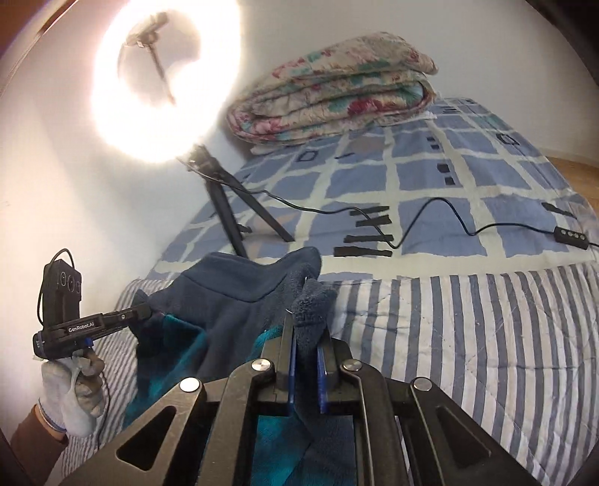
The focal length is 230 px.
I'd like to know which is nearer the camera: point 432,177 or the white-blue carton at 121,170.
I'd need a view that shows the white-blue carton, and this one doesn't.
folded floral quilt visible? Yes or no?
yes
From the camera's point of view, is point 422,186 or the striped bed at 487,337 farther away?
The more distant is point 422,186.
